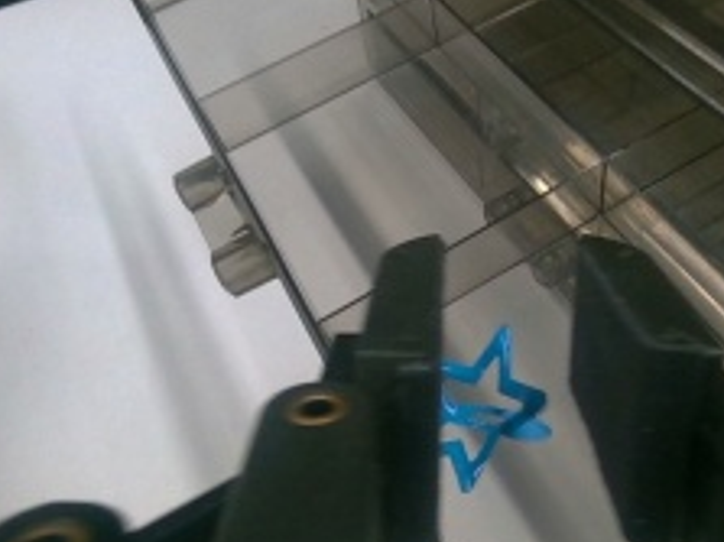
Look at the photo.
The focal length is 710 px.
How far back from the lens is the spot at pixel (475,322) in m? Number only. 0.22
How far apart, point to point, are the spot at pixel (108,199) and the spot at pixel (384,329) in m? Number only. 0.23
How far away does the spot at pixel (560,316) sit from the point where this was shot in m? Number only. 0.22
